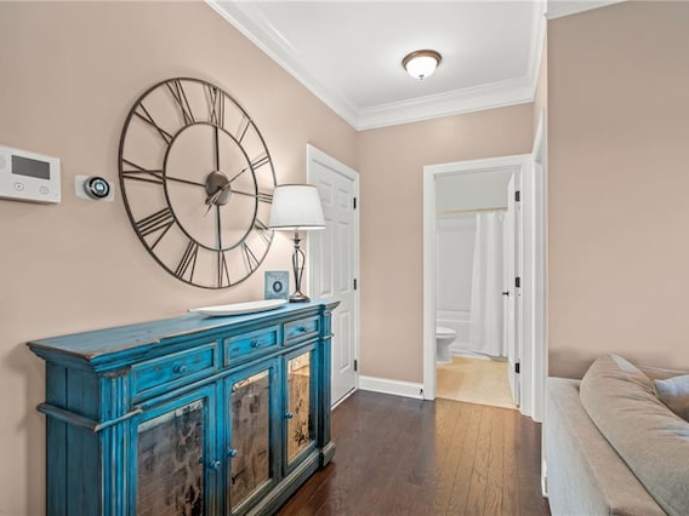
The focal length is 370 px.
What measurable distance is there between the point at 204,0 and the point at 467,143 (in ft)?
7.54

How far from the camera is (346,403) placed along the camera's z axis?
3.23 metres

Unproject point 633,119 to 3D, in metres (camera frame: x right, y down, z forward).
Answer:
(1.38, -0.66, 1.77)

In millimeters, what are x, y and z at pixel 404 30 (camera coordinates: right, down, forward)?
(373, -1421, 2291)

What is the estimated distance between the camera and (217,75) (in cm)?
193

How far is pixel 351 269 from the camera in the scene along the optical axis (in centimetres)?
349

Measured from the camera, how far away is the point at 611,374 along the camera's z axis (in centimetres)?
144

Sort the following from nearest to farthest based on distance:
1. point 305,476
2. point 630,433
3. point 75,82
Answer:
1. point 630,433
2. point 75,82
3. point 305,476

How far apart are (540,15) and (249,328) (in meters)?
2.34

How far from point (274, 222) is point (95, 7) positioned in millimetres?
1189

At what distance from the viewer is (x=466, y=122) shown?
3.25 metres

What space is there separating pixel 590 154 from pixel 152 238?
82.5 inches

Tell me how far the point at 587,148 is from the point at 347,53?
164cm

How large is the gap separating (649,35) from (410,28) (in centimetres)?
121

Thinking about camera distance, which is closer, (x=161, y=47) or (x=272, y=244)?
(x=161, y=47)

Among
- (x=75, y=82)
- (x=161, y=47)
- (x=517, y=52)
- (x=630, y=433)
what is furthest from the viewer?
(x=517, y=52)

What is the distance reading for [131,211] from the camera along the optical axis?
57.8 inches

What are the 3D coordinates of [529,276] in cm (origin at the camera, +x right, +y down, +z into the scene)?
(149, 15, 299)

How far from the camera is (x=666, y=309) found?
1.74 metres

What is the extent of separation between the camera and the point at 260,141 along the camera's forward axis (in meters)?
2.23

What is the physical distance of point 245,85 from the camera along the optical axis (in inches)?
84.1

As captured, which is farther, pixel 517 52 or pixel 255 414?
pixel 517 52

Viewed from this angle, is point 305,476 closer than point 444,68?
Yes
